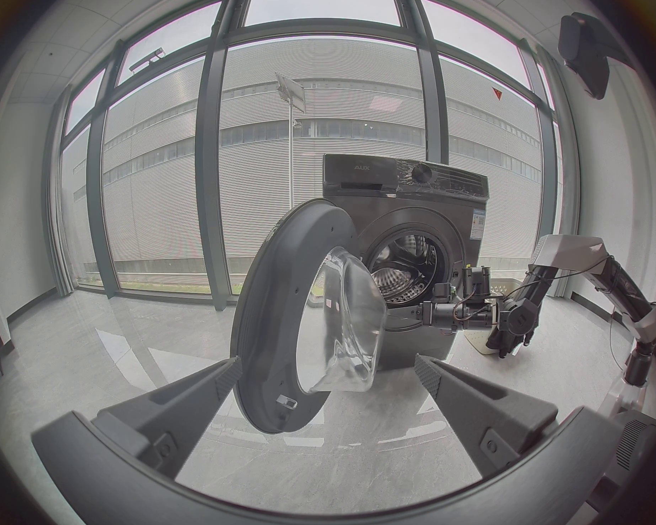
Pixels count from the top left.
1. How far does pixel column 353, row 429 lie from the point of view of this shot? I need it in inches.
19.5 inches
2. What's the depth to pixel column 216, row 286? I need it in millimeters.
1150 millimeters
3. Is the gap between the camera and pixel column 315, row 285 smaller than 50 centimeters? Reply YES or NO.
YES
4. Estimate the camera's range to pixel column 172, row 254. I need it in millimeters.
1212 millimeters
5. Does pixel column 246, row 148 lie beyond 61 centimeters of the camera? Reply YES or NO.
YES
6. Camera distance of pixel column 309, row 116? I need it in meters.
0.994 meters
